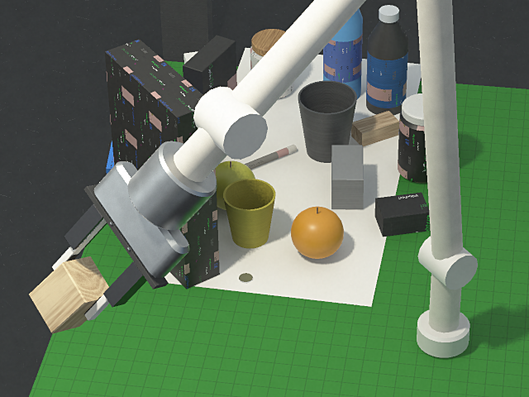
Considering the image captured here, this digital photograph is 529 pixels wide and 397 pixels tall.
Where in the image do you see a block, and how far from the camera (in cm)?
(69, 294), 188.6 cm

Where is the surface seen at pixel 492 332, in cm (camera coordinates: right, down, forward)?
(30.3, 17.8, 235.5)

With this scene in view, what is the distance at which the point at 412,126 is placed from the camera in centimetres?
255.1

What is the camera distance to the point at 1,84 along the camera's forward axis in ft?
13.87

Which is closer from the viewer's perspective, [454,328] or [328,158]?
[454,328]

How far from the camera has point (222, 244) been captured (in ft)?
8.22

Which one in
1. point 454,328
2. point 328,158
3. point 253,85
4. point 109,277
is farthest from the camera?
point 328,158

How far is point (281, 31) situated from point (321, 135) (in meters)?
0.23

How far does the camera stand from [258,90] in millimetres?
1767

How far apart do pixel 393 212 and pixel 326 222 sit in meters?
0.12

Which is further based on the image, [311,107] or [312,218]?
[311,107]

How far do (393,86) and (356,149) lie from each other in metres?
0.17

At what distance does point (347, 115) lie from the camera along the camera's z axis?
8.530ft

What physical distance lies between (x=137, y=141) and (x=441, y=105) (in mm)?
501

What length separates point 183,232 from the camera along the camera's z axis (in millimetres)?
2369

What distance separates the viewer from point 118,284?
1.86 m

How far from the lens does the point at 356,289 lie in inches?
95.54

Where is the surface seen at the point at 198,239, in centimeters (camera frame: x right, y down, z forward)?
(-8.9, 5.5, 239.2)
